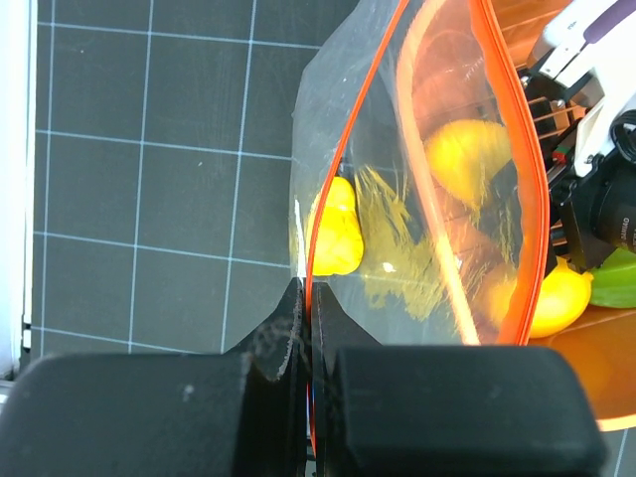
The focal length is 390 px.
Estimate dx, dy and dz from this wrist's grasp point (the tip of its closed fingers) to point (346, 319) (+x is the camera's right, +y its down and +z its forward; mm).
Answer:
(10, 2, -48)

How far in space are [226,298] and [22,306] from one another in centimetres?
23.7

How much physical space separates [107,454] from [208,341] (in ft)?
1.351

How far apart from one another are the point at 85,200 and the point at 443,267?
0.394 m

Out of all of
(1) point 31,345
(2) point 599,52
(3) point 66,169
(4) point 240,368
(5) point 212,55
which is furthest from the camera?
(1) point 31,345

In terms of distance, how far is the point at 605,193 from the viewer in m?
0.209

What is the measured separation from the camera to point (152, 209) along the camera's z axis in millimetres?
404

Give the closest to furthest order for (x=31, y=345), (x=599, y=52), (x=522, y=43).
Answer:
(x=599, y=52) → (x=522, y=43) → (x=31, y=345)

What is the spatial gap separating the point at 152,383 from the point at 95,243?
443 millimetres

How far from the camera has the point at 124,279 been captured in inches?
16.40

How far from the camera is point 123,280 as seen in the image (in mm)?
417

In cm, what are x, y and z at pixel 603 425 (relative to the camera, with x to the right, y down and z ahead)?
(17.1, 11.1, 23.2)

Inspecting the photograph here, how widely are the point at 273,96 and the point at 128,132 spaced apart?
155 mm

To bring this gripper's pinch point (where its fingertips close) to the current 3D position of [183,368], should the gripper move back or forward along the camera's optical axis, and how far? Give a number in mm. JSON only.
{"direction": "back", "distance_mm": 116}

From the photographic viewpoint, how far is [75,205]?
0.411 meters

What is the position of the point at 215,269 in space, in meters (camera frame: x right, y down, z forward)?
(-0.108, 0.030, 0.406)

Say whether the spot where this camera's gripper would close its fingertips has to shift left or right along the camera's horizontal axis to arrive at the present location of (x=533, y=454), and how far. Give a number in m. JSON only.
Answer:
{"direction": "right", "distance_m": 0.019}

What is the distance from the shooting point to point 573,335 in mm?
314

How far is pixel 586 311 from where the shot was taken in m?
0.328

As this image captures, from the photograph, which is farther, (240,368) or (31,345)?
(31,345)

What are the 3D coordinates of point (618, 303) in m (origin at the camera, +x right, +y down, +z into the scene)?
(0.243, 0.051, 0.312)

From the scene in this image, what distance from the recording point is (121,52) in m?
0.387

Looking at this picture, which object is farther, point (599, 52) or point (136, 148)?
point (136, 148)

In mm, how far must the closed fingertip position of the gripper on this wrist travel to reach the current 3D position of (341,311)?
42

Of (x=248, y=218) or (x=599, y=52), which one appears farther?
(x=248, y=218)

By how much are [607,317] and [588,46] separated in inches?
9.51

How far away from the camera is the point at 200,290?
41.1 centimetres
